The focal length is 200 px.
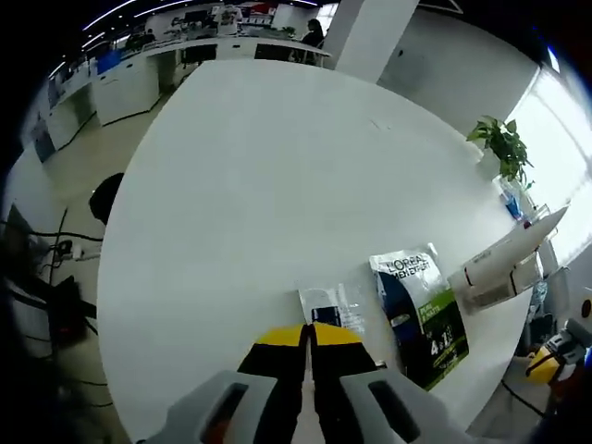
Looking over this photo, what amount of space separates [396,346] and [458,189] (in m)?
0.401

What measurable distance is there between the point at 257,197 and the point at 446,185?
38.0cm

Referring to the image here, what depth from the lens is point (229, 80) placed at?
341 mm

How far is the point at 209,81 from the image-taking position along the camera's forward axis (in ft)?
1.070

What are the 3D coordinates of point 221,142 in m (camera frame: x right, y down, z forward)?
(-0.105, -0.115, 0.212)

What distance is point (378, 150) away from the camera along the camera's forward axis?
0.979ft

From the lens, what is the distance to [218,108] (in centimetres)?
25.7

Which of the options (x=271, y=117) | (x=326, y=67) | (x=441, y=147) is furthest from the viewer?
(x=326, y=67)

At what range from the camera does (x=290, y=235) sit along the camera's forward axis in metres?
0.171

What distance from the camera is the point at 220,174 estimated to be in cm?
18.6

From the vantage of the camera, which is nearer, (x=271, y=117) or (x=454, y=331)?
(x=454, y=331)

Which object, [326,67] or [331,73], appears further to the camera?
[326,67]

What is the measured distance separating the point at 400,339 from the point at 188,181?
0.253 meters

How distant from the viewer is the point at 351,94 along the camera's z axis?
0.460 m

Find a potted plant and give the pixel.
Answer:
(501, 143)

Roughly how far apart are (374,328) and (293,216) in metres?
0.124

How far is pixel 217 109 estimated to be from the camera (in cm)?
25.4

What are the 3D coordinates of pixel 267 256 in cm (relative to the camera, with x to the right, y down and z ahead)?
(-3.0, 1.8, 15.5)

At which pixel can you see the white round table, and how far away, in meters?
[250, 185], 0.188 meters

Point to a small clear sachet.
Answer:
[333,305]
